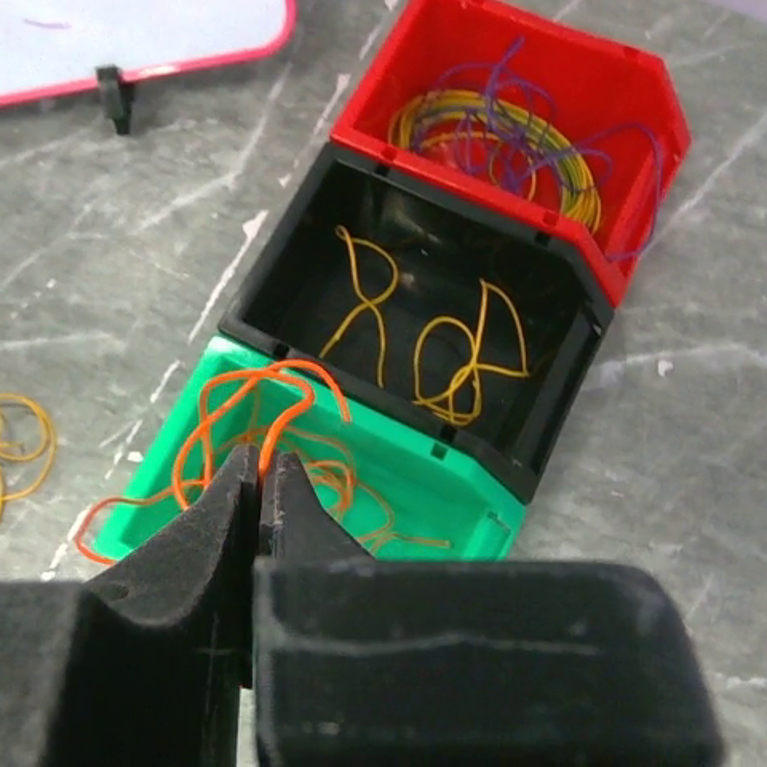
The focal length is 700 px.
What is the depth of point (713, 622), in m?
0.369
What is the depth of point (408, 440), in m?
0.326
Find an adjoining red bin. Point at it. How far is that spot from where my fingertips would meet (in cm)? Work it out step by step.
Where the fingertips would meet: at (268, 467), depth ≈ 14.9 cm
Adjoining red bin: at (604, 80), depth ≈ 38.7 cm
Ahead = object depth - fingertip depth = 38.7 - 14.9 = 23.8 cm
Right of the fingertips ≈ 18.0 cm
Down from the fingertips ≈ -18.7 cm
Total distance = sqrt(ahead^2 + right^2 + down^2) = sqrt(23.8^2 + 18.0^2 + (-18.7)^2) = 35.2 cm
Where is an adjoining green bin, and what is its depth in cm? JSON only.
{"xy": [454, 507], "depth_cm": 37.7}
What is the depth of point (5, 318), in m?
0.443
